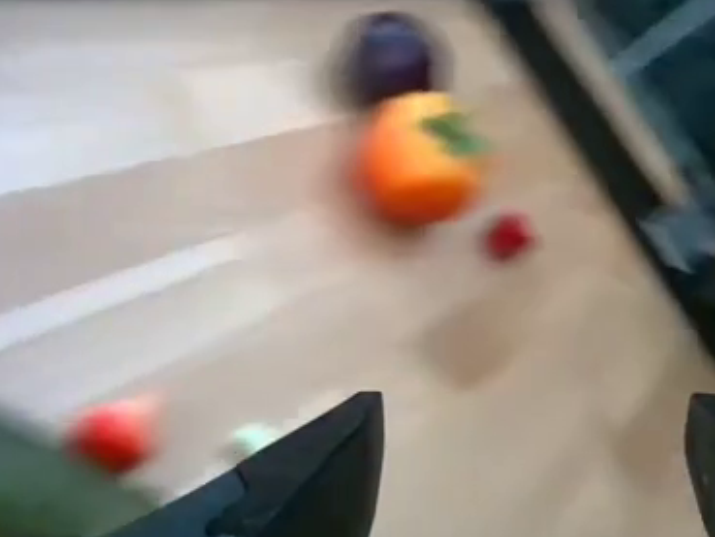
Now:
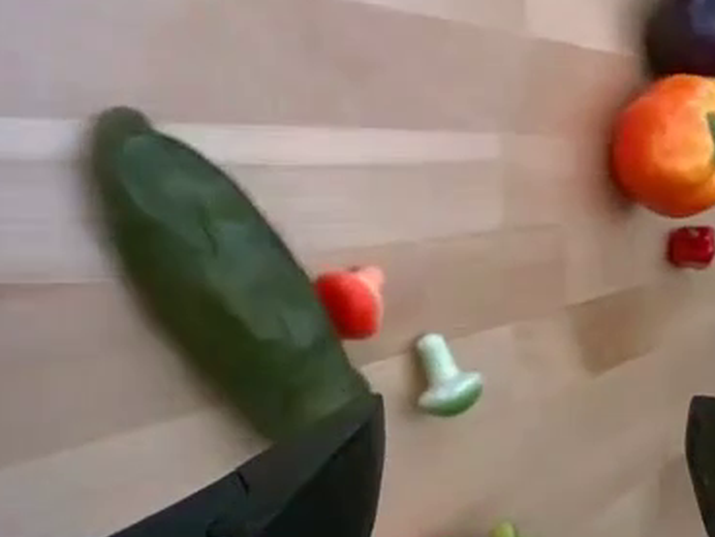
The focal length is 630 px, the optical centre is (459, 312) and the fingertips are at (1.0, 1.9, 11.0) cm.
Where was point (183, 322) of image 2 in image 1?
out of view
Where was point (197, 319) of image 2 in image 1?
out of view
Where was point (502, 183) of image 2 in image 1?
[265, 268]
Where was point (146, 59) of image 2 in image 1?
out of view
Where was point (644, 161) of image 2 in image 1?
[390, 187]
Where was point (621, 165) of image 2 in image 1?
[381, 202]
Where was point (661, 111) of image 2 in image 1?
[380, 141]
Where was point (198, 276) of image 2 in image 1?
out of view
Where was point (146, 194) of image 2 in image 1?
out of view
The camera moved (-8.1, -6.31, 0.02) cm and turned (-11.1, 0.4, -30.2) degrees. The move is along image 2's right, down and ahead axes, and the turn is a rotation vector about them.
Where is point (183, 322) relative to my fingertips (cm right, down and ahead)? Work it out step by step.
Same point in image 1: out of view, so can't triangulate
Depth by eye ≈ 17.9 cm
Right of the camera = (x - centre x) * depth / focal length = (183 - 459) * 17.9 / 630 = -7.8 cm
Down from the camera = (y - centre y) * depth / focal length = (322 - 312) * 17.9 / 630 = 0.3 cm
Offset = (right, down, depth) - fingertips = (-7.8, 0.3, 17.9) - (1.0, 1.9, 11.0) = (-8.8, -1.6, 6.9) cm
Would closing now pinch that exact spot? no
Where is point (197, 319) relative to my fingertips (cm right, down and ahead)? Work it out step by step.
Same point in image 1: out of view, so can't triangulate
Depth by eye ≈ 17.8 cm
Right of the camera = (x - centre x) * depth / focal length = (197 - 459) * 17.8 / 630 = -7.4 cm
Down from the camera = (y - centre y) * depth / focal length = (319 - 312) * 17.8 / 630 = 0.2 cm
Offset = (right, down, depth) - fingertips = (-7.4, 0.2, 17.8) - (1.0, 1.9, 11.0) = (-8.4, -1.7, 6.8) cm
Would closing now pinch that exact spot? no
